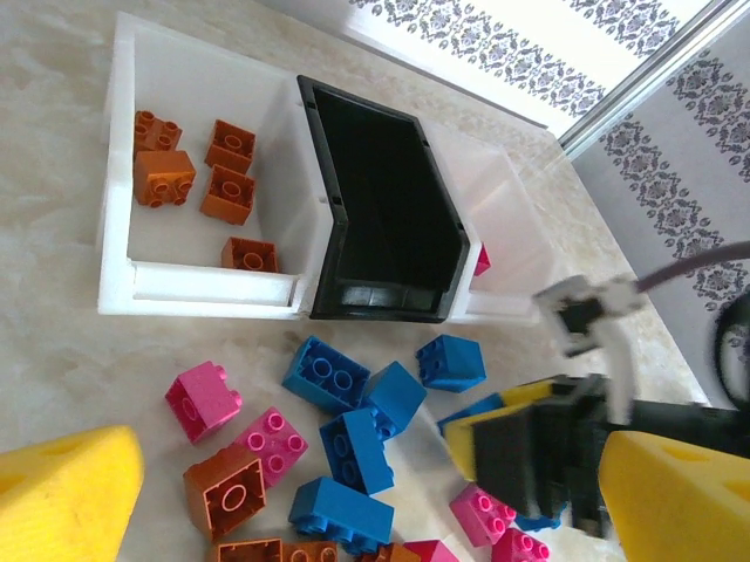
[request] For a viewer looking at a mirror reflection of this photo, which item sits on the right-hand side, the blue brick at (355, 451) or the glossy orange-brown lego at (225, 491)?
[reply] the glossy orange-brown lego
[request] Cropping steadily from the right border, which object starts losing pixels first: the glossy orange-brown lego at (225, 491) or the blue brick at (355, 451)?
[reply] the blue brick
